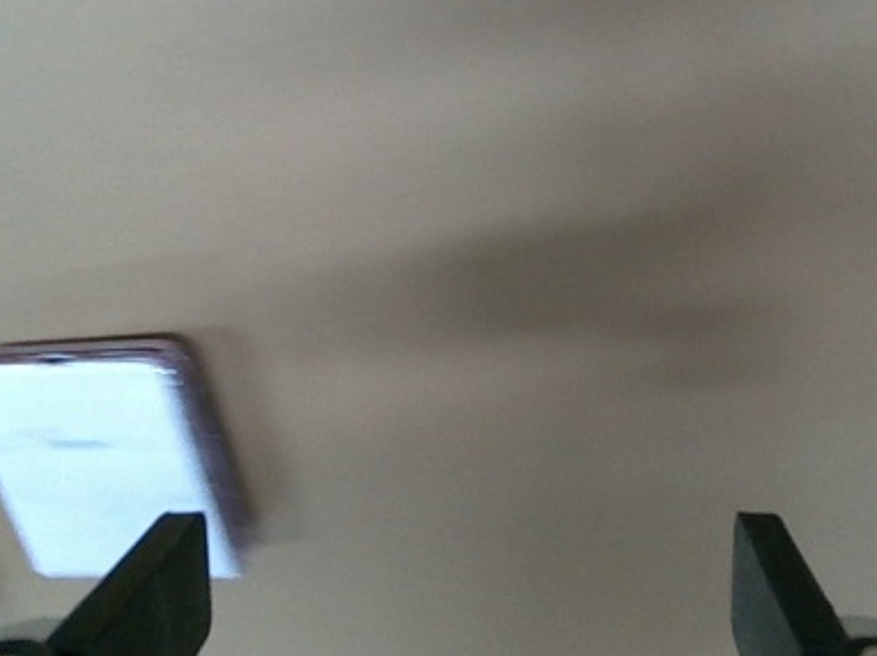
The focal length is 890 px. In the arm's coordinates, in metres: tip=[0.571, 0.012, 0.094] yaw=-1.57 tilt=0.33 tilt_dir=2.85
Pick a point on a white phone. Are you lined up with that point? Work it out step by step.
White phone: at (95, 462)
Going straight down, the gripper lands at: (525, 276)
Offset right in the picture ≈ -0.137 m
Offset up in the picture ≈ -0.064 m
Picture right, in the arm's axes = (cos(yaw), sin(yaw)) = (cos(-1.57), sin(-1.57)) = (0.001, -1.000)
Picture up, in the arm's axes = (-sin(yaw), cos(yaw)) = (1.000, 0.001)
Move = offset right × picture right + offset up × picture up = -0.137 × (0.001, -1.000) + (-0.064) × (1.000, 0.001) = (-0.064, 0.137) m
Goal = tip + move = (0.571, 0.012) + (-0.064, 0.137) = (0.507, 0.149) m
Length of the move = √((-0.064)² + 0.137²) = 0.151 m
Lined up (within 0.02 m)? 0.151 ≥ 0.02, so no
